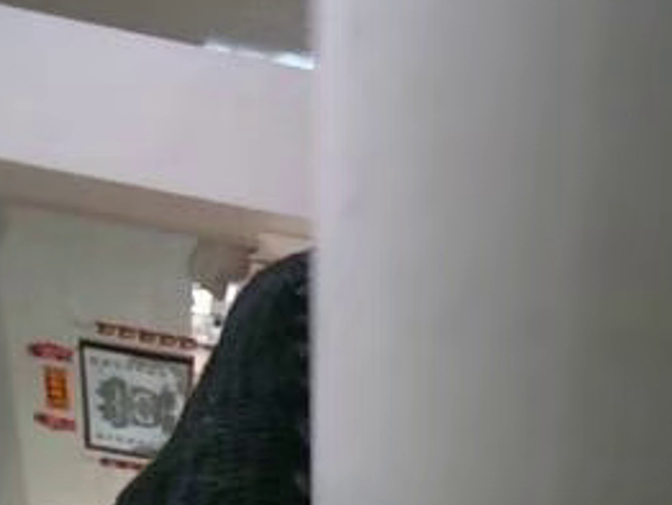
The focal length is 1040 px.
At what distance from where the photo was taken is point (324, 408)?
0.058m

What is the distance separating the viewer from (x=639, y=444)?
53 mm

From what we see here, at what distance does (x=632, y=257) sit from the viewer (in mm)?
54

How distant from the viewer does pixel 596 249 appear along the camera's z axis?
0.179 feet

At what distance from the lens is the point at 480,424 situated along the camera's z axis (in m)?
0.054

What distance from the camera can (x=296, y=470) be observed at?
6.5 cm
